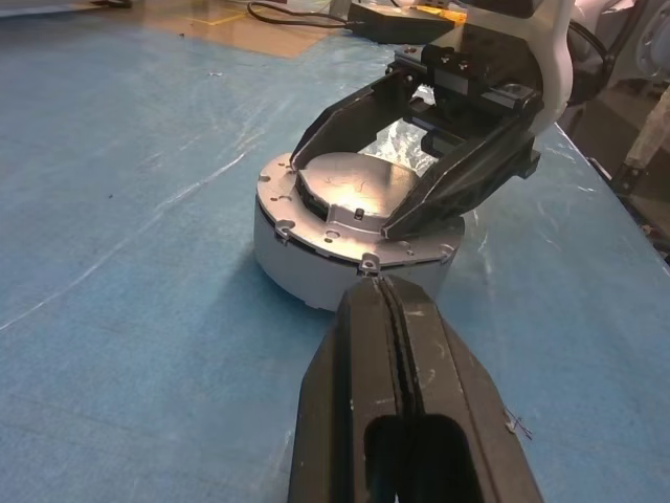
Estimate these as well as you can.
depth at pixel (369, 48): 0.657m.
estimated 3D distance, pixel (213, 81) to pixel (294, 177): 0.286m.
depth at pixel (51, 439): 0.121m.
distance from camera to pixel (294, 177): 0.184m.
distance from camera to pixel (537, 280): 0.227m.
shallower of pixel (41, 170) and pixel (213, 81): Pixel (41, 170).
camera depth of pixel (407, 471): 0.065m.
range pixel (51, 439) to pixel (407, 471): 0.114m.
